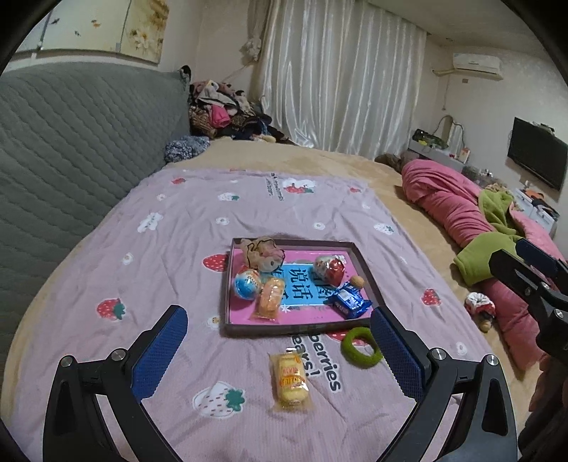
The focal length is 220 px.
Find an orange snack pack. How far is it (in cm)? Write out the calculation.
Pixel: (272, 297)
Edges: (258, 295), (281, 301)
Apparent span = sqrt((281 - 258)**2 + (301 - 295)**2) = 24 px
Actual span ~ 4.2 cm
Distance = focal length * actual span / apparent span = 220 * 4.2 / 24 = 38.5 cm
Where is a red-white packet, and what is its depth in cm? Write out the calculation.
Pixel: (328, 268)
Edges: (313, 263), (344, 274)
Apparent span = sqrt((344 - 313)**2 + (274 - 263)**2) = 33 px
Actual span ~ 6.8 cm
Distance = focal length * actual span / apparent span = 220 * 6.8 / 33 = 45.3 cm
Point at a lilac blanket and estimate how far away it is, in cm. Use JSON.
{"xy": [170, 249], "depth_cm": 47.3}
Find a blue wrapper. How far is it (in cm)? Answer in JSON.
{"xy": [350, 300], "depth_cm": 39.4}
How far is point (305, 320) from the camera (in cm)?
37.9
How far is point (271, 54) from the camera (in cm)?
178.4
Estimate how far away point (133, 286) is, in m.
0.364
